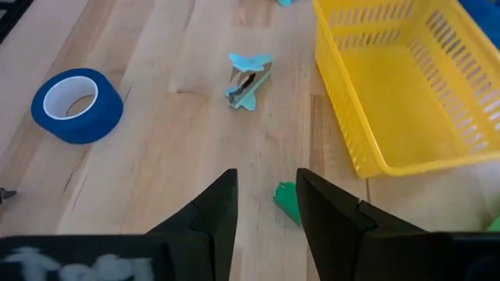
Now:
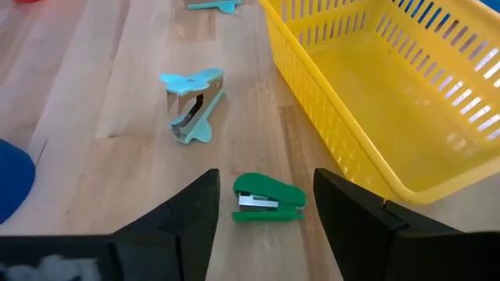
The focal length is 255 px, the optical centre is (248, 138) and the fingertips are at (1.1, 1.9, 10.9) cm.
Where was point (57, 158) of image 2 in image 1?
[138, 101]
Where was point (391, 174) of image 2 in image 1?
[379, 155]
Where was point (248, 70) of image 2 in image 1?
[291, 58]
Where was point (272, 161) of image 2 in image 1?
[298, 134]
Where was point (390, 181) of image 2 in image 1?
[377, 160]
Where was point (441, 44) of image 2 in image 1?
[454, 70]
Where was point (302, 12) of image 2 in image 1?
[347, 21]
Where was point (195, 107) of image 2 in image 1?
[247, 82]
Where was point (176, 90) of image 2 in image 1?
[239, 68]
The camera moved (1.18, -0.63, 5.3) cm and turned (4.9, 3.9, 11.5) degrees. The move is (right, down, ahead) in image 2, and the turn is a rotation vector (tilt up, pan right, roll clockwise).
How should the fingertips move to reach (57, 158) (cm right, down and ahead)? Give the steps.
In image 1: (138, 101)
Lens distortion: small
Without the rotation = (138, 101) rotated by (-4.9, -3.9, -11.5) degrees = (114, 147)
Shift in x = 114 - 57 = 57 px
Pixels from centre = 114 - 248 = -134 px
Depth = (focal length × move right - pixels from centre × move ahead) / shift = (255 × 1.18 - (-134) × 5.3) / 57 = (300.9 - (-710.2)) / 57 = 1011.1 / 57 = 17.7 cm
Right of the camera ≈ -13.5 cm
Down from the camera ≈ 1.4 cm
From the fingertips = (right, down, depth) - fingertips = (-13.5, 1.4, 17.7) - (1.1, 1.9, 10.9) = (-14.6, -0.5, 6.8) cm
Would closing now pinch that exact spot? no
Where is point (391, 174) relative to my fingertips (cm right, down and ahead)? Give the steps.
In image 1: (379, 155)
Lens distortion: small
Without the rotation = (379, 155) rotated by (-4.9, -3.9, -11.5) degrees = (361, 152)
Shift in x = 361 - 391 = -30 px
Pixels from centre = 361 - 248 = 113 px
Depth = (focal length × move right - pixels from centre × move ahead) / shift = (255 × 1.18 - 113 × 5.3) / (-30) = (300.9 - 598.9) / (-30) = -298 / (-30) = 9.9 cm
Right of the camera = (x - centre x) × depth / focal length = (391 - 248) × 9.9 / 255 = 5.6 cm
Down from the camera = (y - centre y) × depth / focal length = (174 - 138) × 9.9 / 255 = 1.4 cm
From the fingertips = (right, down, depth) - fingertips = (5.6, 1.4, 9.9) - (1.1, 1.9, 10.9) = (4.5, -0.5, -1.0) cm
Would closing now pinch that exact spot? maybe
